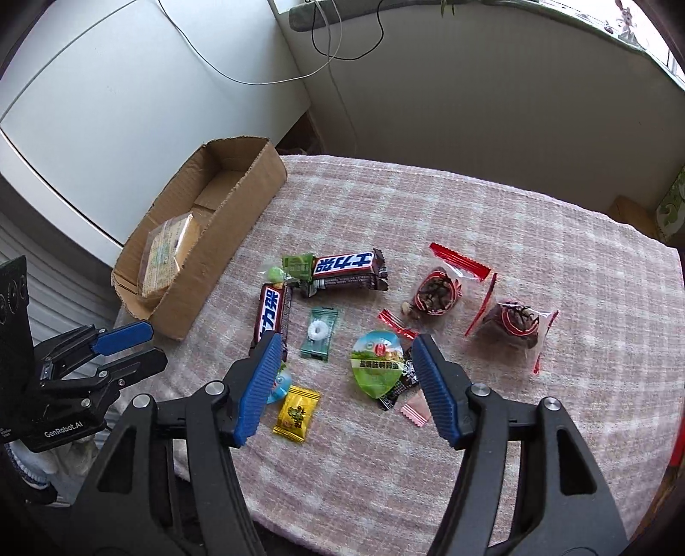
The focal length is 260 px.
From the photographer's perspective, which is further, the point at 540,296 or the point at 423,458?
the point at 540,296

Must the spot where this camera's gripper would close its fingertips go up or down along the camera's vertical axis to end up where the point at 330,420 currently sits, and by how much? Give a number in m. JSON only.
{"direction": "down", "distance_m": 0.085}

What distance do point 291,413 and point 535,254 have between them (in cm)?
26.1

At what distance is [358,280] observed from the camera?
221 mm

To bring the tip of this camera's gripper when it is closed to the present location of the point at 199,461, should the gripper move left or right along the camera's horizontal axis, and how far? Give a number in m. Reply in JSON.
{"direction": "left", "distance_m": 0.036}

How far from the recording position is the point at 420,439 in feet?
0.542

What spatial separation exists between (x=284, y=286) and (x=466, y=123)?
0.591 meters

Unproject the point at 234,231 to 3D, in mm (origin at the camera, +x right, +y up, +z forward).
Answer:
(-125, 44, 279)

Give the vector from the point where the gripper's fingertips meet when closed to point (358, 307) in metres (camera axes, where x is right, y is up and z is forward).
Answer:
(0.011, 0.004, 0.102)

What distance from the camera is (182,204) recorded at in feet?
1.161

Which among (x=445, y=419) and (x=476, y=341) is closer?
(x=445, y=419)

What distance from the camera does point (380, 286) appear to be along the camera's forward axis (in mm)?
222

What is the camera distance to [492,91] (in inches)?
16.36

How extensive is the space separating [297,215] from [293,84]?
53.3cm

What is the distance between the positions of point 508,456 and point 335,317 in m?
0.194

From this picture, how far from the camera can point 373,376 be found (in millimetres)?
185

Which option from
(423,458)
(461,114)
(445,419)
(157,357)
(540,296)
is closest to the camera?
(445,419)

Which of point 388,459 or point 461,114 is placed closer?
point 388,459

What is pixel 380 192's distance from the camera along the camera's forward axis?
0.928 feet

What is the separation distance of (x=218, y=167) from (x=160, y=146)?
0.415ft

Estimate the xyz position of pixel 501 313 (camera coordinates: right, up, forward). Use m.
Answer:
(0.113, -0.031, 0.165)

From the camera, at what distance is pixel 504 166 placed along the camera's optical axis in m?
0.577

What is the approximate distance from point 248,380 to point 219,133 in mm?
539

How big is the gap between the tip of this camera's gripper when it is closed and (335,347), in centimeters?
9.6

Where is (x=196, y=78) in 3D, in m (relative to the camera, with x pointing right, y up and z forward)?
(-0.283, 0.368, 0.342)

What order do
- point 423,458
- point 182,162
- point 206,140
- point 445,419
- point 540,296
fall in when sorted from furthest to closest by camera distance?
point 206,140, point 182,162, point 540,296, point 423,458, point 445,419

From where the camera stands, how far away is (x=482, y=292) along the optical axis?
0.677 feet
